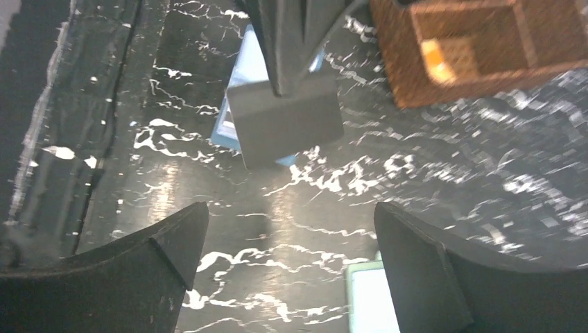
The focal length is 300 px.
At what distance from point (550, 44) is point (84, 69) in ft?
2.071

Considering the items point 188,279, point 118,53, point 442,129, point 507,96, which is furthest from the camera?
point 507,96

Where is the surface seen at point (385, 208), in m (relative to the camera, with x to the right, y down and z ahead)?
(0.040, 0.017, 0.132)

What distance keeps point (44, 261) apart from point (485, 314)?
399mm

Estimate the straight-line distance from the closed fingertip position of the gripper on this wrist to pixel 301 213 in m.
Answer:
0.223

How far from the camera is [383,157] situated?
40.0cm

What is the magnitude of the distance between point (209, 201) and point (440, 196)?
30.5 cm

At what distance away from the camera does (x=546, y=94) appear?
1.534 feet

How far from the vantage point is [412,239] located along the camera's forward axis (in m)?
0.101

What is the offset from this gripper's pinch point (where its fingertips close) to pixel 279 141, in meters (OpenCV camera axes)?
(-0.009, -0.038, 0.059)

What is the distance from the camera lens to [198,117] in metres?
0.361

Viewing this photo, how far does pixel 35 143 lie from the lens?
1.064 feet

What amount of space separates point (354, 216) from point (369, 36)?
25.0cm

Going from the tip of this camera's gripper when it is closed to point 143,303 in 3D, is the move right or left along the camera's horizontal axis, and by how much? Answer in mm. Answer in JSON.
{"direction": "left", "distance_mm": 41}

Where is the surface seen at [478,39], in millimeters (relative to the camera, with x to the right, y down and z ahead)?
(268, -189, 433)

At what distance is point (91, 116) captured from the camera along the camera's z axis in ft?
1.119

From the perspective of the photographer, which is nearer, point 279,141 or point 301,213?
point 279,141

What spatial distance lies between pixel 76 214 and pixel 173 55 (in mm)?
212

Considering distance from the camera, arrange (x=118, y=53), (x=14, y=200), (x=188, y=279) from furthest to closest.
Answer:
(x=118, y=53) → (x=14, y=200) → (x=188, y=279)

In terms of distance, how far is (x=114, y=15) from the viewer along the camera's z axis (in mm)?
359

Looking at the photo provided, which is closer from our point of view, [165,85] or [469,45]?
[165,85]

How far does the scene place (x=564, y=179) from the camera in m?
0.453

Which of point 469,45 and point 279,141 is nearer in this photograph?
point 279,141

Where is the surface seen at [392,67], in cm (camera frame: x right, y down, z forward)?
(12.9, -13.5, 39.6)

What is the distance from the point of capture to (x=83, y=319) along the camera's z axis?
0.062 meters

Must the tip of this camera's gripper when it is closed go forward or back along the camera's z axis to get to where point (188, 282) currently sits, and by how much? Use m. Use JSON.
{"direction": "back", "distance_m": 0.028}

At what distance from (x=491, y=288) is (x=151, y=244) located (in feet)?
0.297
